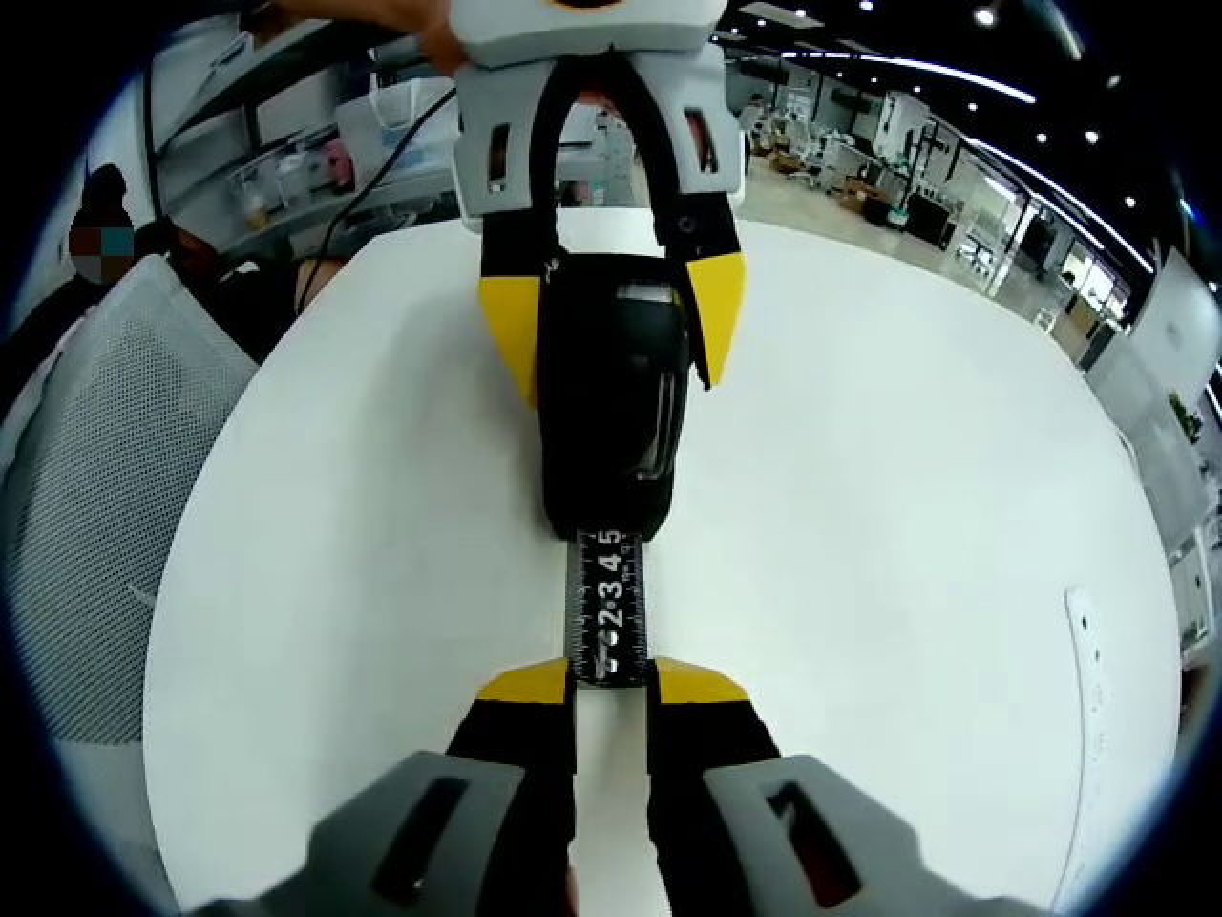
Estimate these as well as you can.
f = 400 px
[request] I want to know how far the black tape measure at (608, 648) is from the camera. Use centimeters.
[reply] 11.9
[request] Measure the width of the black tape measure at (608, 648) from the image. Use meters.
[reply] 0.024
